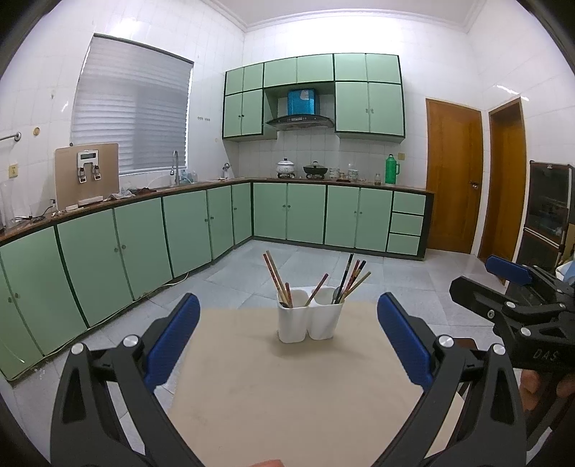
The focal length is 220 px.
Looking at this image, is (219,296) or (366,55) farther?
(366,55)

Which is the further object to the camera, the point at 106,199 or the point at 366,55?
the point at 366,55

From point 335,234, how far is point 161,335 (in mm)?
2429

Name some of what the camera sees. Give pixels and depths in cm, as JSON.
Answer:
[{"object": "small beige table", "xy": [287, 391], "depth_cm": 34.5}, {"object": "white two-compartment utensil holder", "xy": [309, 319], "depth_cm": 46.7}, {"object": "green thermos", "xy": [391, 168], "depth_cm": 206.2}]

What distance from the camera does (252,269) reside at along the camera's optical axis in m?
2.004

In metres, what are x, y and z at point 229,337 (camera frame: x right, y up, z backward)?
(-0.145, -0.251, -0.491)

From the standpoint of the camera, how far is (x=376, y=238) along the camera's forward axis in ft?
7.452

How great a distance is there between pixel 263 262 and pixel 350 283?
1.768m

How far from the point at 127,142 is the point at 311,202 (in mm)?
2013

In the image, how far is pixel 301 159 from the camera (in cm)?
287.6

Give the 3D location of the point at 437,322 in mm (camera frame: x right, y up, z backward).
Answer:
(1010, -587, -1165)

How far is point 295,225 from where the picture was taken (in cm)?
259.0

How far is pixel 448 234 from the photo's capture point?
241.0cm

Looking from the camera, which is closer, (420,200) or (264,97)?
(420,200)

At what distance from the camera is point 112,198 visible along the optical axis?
1.112 m

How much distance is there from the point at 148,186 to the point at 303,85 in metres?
2.074

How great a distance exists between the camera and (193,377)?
1.165 feet

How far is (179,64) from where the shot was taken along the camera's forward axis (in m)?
1.689
